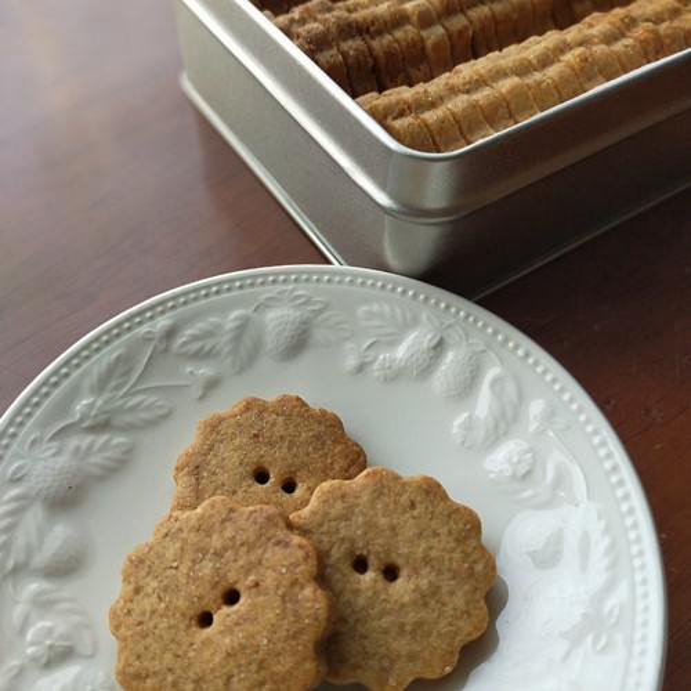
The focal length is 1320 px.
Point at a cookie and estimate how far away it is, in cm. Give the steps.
Position in the image: (266, 455)
Endpoints: (174, 470), (354, 441)
Size in pixels = √((354 − 174)² + (470 − 441)²) = 182 px
True size ≈ 5.2 cm
Depth = focal length × true size ÷ size in pixels = 1320 × 5.2 ÷ 182 = 37.7 cm
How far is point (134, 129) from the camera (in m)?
0.50
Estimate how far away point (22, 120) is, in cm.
49.9
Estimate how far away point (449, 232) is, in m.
0.40
